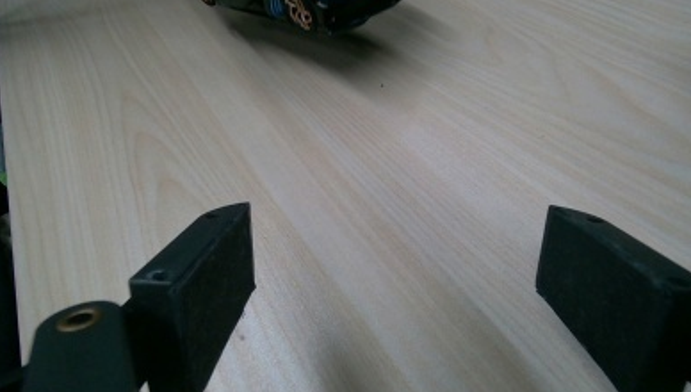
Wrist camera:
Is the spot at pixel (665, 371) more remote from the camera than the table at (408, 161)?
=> Nope.
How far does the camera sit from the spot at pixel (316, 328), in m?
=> Approximately 0.13 metres.
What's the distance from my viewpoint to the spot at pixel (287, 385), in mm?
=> Approximately 118 millimetres.
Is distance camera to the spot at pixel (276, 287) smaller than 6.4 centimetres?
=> Nope.
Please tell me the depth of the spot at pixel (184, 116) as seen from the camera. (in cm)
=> Approximately 21 centimetres.
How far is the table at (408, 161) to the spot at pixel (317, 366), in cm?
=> Approximately 9 centimetres.
